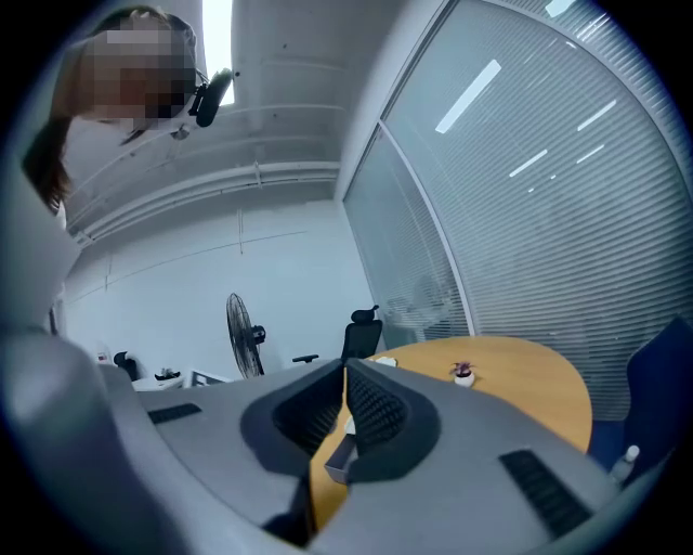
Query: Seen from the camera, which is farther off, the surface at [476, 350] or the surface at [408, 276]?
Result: surface at [408, 276]
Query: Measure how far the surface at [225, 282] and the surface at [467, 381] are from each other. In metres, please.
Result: 2.23
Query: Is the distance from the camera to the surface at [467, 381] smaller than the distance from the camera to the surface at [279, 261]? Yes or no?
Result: Yes.
